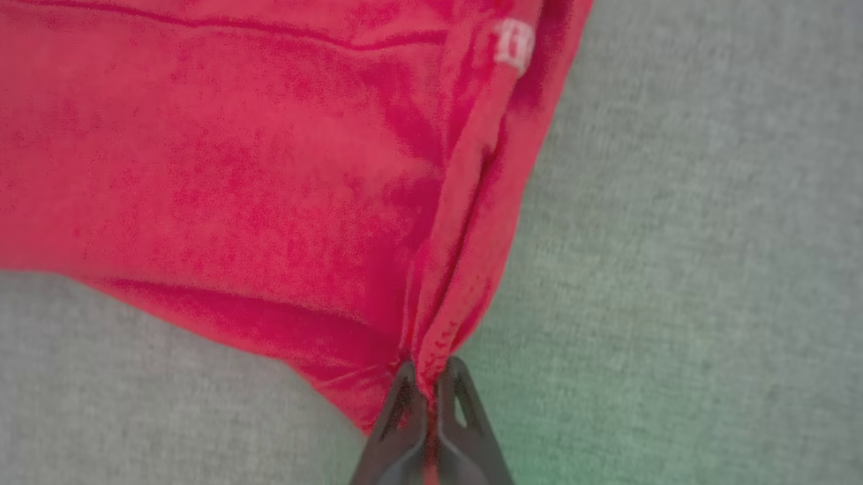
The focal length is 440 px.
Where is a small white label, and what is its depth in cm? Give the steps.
Position in the image: (514, 44)
Edges: (514, 18), (514, 68)
Size in the image = 68 − 18 = 50 px
Actual size ≈ 1.0 cm
Distance from the camera = focal length × actual size ÷ size in the image = 440 × 1.0 ÷ 50 = 8.8 cm
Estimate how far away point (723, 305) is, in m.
0.101
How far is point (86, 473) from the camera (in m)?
0.108
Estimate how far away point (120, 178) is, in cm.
10.1
